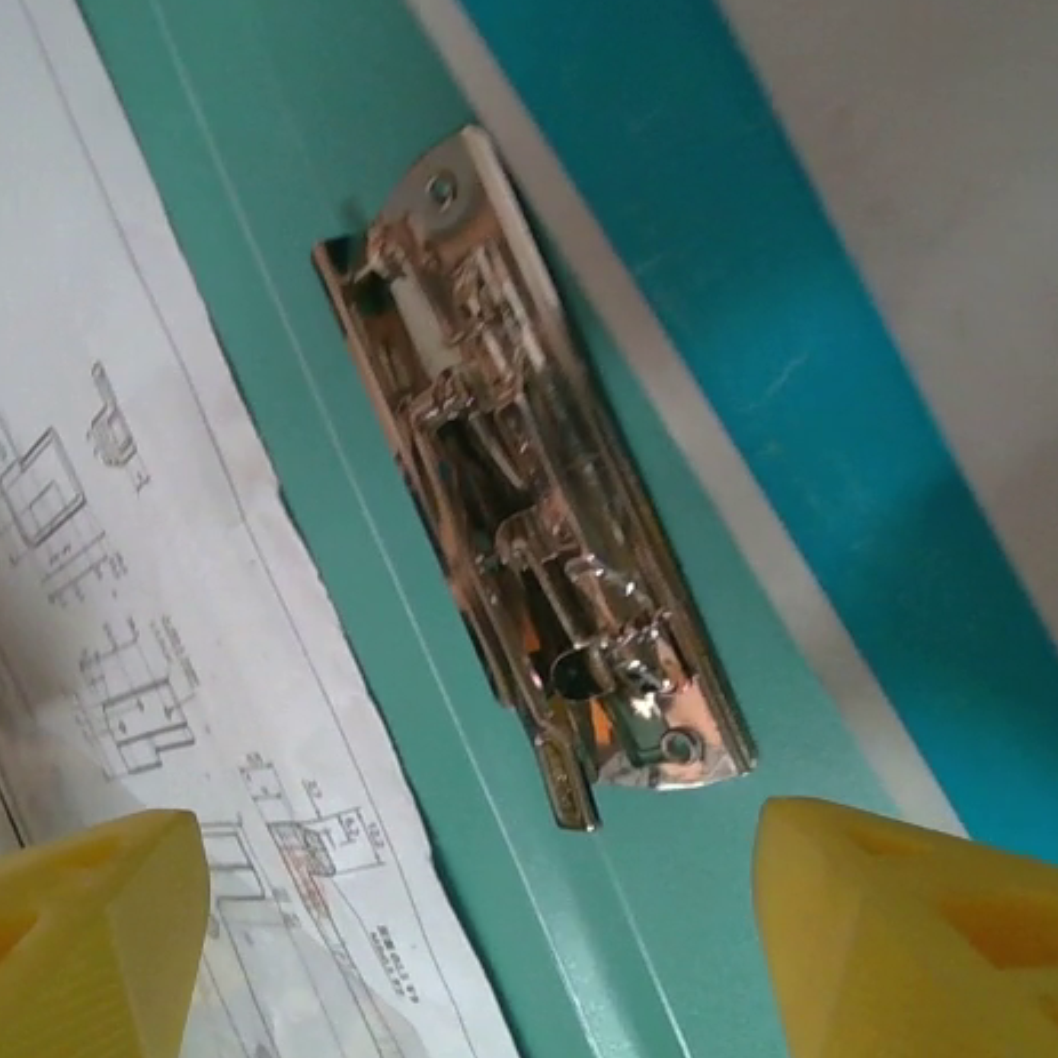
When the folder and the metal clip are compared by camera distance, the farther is the folder.
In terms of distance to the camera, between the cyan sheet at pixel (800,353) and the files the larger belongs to the files.
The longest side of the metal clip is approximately 98 millimeters.
